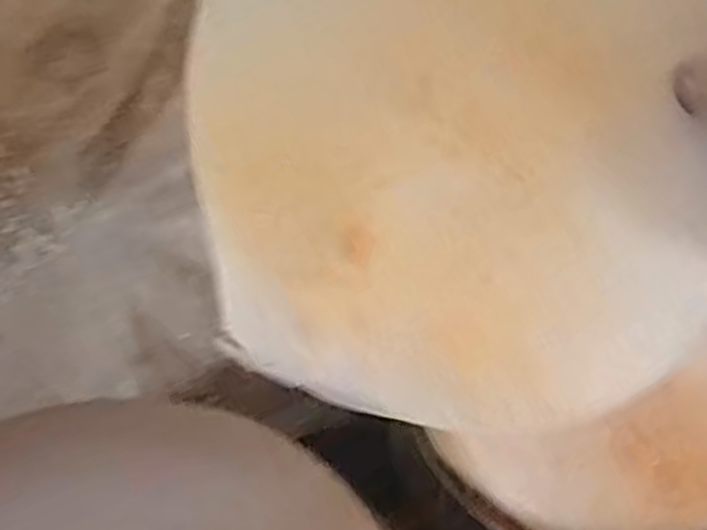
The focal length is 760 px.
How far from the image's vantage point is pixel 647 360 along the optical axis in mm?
449

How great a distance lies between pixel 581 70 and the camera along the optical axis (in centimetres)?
40.1

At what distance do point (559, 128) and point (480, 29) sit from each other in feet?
0.230

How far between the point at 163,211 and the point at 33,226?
0.323 ft

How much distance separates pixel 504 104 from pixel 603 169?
2.61 inches

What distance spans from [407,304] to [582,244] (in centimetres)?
12.3

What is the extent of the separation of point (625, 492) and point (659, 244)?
29.1 cm

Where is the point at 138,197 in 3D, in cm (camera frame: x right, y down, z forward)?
(-17.0, -5.5, 64.2)

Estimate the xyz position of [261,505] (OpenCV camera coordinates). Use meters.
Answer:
(-0.053, 0.145, 0.474)

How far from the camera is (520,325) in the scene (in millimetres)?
472

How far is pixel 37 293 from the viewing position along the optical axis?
2.125ft

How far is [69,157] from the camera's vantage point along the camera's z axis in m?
0.587

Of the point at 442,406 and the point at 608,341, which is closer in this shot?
the point at 608,341

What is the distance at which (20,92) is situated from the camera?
53.5 centimetres

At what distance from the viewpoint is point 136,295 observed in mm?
715

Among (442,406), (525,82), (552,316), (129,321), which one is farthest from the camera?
(129,321)

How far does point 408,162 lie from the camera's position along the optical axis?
0.457m

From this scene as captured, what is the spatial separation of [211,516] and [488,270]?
22.2 cm

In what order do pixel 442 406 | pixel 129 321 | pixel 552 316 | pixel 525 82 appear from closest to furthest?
pixel 525 82 → pixel 552 316 → pixel 442 406 → pixel 129 321

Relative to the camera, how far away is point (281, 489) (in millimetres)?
477

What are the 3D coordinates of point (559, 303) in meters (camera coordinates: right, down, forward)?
(0.127, 0.024, 0.457)

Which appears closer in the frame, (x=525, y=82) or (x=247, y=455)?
(x=525, y=82)

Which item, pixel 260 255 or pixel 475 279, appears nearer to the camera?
pixel 475 279
